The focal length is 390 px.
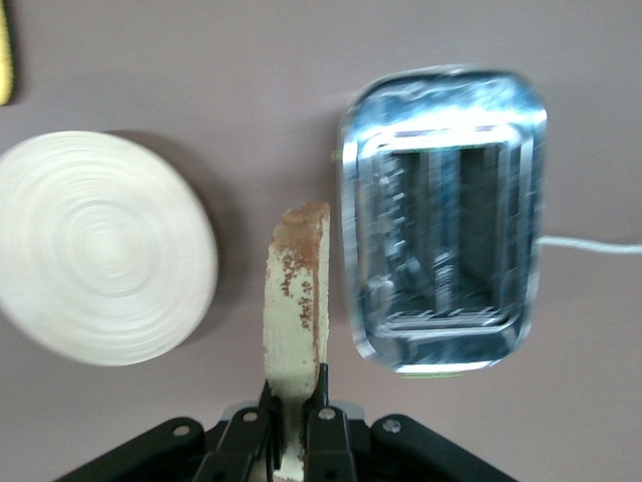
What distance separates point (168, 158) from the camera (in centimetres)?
48.5

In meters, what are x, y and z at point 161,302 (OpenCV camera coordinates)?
(-0.214, 0.079, 0.510)

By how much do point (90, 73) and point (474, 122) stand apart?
44.5 cm

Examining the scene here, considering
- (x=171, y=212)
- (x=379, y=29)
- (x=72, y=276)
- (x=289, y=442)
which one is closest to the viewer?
(x=289, y=442)

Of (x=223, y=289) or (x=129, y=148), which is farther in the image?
(x=223, y=289)

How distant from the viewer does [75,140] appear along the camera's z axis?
0.444 m

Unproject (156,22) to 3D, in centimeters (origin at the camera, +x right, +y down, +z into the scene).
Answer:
(-19.2, -25.4, 44.4)

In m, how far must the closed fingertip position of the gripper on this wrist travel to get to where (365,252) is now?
0.166

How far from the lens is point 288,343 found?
122 millimetres

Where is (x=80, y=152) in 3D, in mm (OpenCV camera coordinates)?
(-285, -106, 452)

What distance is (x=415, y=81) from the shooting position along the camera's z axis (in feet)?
0.922

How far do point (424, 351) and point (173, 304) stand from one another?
0.331 metres

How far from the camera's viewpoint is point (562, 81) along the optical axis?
437mm

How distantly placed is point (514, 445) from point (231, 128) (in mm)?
593

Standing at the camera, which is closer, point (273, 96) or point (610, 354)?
point (273, 96)

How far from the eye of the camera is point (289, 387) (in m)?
0.126

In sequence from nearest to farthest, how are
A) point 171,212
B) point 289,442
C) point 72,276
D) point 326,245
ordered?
1. point 289,442
2. point 326,245
3. point 171,212
4. point 72,276

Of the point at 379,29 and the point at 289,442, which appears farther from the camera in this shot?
the point at 379,29

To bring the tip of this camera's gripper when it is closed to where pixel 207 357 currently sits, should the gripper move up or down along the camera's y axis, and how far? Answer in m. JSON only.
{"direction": "down", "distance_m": 0.105}

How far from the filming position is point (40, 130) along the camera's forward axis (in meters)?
0.484

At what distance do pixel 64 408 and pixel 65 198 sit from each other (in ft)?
1.095

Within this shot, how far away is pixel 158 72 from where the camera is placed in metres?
0.458

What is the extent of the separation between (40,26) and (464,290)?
0.558 metres

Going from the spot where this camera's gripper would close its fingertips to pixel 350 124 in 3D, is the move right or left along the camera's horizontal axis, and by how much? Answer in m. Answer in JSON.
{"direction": "right", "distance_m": 0.031}

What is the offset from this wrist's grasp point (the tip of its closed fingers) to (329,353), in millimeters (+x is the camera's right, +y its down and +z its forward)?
(19, 95, 377)

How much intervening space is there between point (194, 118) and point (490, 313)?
392 millimetres

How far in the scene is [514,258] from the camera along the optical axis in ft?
1.039
